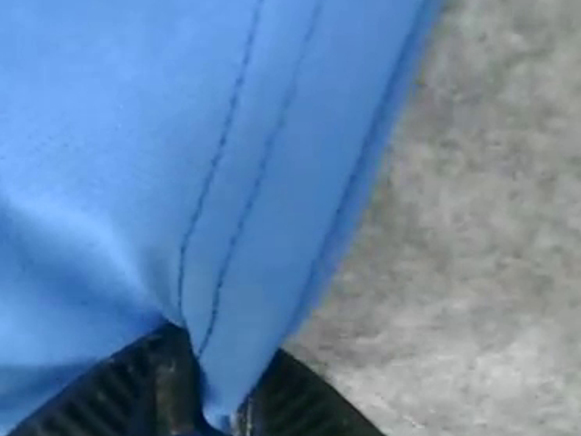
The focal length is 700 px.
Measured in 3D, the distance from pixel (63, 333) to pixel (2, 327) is 1.0 centimeters.
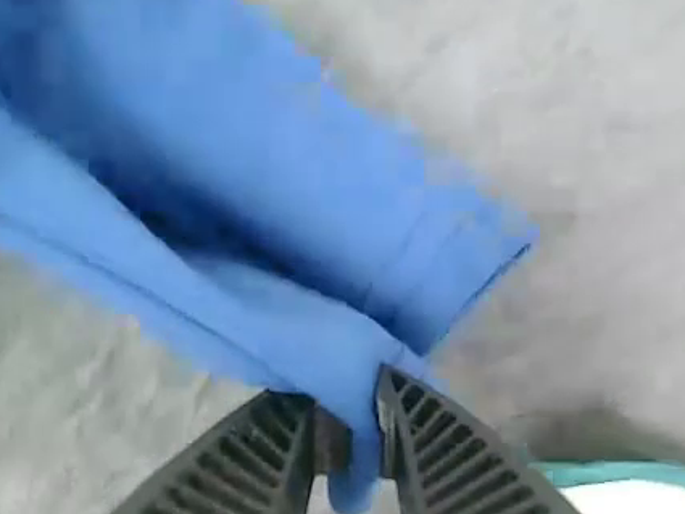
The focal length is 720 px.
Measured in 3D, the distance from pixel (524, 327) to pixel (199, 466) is 20.5 centimeters.
